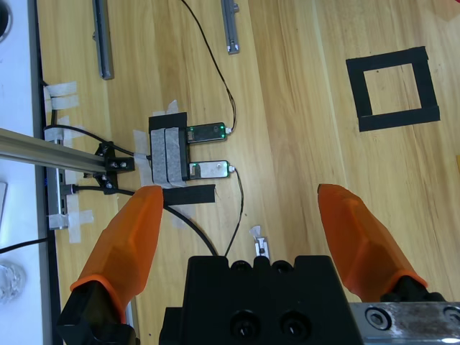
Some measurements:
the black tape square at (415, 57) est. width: 10.2 centimetres.
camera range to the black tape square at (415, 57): 37.2 centimetres.
